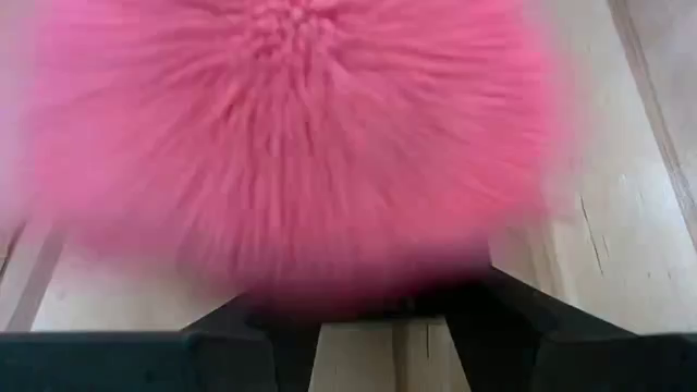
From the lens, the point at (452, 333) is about 0.093 m away.
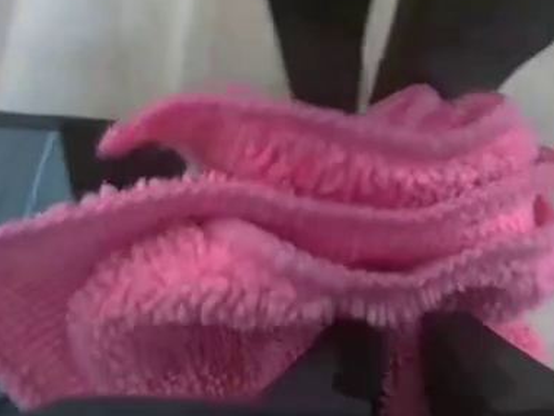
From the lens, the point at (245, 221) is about 0.100 m away.
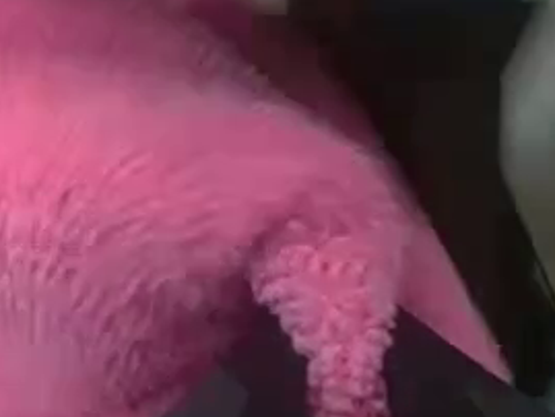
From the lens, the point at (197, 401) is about 0.066 m away.
